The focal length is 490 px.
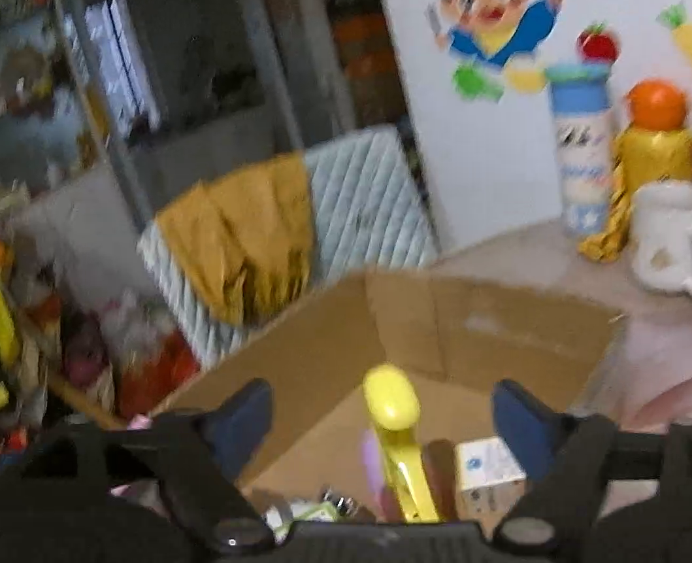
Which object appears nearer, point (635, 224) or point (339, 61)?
point (635, 224)

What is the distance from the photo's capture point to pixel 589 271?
1.511ft

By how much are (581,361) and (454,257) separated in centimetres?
31.1

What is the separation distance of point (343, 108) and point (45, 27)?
5.863 ft

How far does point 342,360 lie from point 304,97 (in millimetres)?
2856

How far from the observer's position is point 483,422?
33.0 centimetres

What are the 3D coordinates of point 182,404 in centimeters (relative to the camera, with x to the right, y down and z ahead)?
(-10.6, 7.9, 29.4)

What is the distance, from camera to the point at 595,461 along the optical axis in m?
0.071

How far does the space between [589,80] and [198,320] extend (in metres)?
0.536

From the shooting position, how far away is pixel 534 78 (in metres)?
0.571

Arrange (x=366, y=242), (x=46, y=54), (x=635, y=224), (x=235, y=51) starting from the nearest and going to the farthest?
(x=635, y=224), (x=366, y=242), (x=46, y=54), (x=235, y=51)

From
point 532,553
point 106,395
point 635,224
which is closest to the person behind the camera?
point 532,553

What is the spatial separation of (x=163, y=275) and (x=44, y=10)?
6.810 ft

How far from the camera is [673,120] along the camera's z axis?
0.399m

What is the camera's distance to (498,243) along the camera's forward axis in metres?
0.567

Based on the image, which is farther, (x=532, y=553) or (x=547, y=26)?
(x=547, y=26)

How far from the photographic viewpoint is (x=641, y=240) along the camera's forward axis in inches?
15.31

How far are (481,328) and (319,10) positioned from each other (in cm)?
279.7

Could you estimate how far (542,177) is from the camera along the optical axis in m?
0.641

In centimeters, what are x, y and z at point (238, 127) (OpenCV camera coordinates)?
(-93.2, -130.7, 394.5)

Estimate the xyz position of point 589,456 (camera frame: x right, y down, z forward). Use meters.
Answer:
(0.041, 0.030, 0.072)

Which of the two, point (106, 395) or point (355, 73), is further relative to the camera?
point (355, 73)

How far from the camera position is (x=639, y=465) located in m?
0.074
